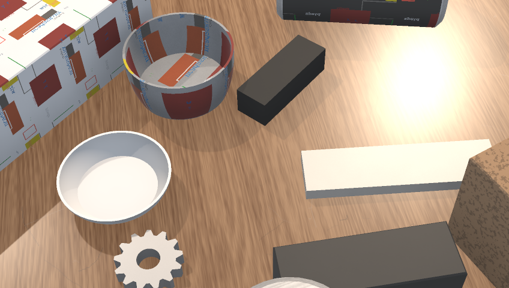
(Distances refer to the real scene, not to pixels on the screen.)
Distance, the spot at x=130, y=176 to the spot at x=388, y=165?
16.4 centimeters
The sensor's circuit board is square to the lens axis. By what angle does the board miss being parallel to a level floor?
40°
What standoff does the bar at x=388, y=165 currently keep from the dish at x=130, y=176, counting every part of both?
8.3 centimeters
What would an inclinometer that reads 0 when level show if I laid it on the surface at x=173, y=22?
88°
